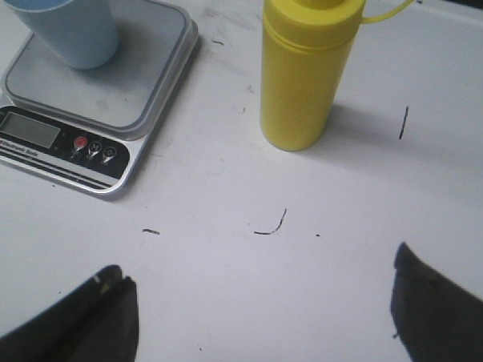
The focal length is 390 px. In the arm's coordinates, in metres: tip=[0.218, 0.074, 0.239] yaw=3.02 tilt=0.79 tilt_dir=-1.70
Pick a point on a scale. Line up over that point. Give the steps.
Scale: pixel (77, 127)
Spot straight below the gripper: (265, 337)
Error right in the picture: about -0.166 m
Error up in the picture: about 0.180 m
Picture right, in the arm's axes = (cos(yaw), sin(yaw)) = (cos(3.02), sin(3.02)) = (-0.993, 0.121)
Picture up, in the arm's axes = (-sin(yaw), cos(yaw)) = (-0.121, -0.993)
Move = error right * picture right + error up * picture up = -0.166 * (-0.993, 0.121) + 0.180 * (-0.121, -0.993) = (0.143, -0.199) m
New position = tip + move = (0.218, 0.074) + (0.143, -0.199) = (0.361, -0.125) m
Length of the move = sqrt(0.143^2 + (-0.199)^2) = 0.245 m
Lined up already (within 0.02 m)? 0.245 >= 0.02, so no
